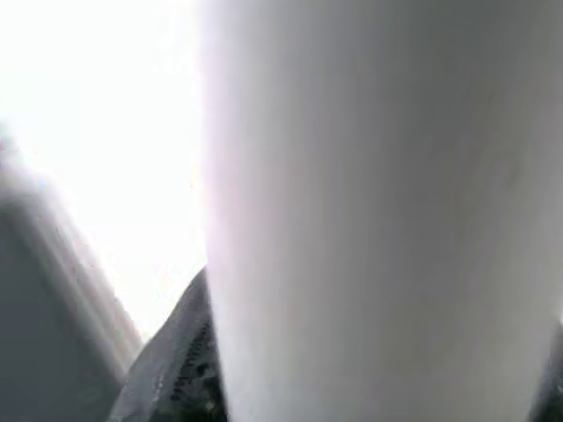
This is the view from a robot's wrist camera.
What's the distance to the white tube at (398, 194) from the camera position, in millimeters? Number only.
53
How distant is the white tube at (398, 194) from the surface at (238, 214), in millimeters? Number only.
20
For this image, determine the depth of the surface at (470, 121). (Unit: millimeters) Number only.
51
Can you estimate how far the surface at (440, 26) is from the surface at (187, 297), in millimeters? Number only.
54
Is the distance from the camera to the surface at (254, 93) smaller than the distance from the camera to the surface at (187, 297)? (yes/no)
Yes
